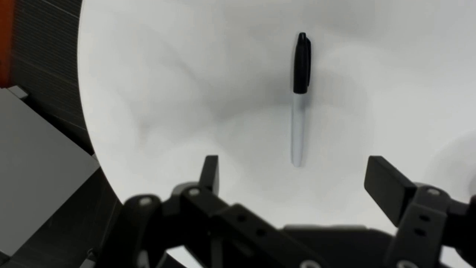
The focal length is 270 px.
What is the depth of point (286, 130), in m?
0.30
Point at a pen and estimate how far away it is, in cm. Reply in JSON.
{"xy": [303, 47], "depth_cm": 25.2}
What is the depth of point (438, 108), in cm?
26.9
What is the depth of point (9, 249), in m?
0.83
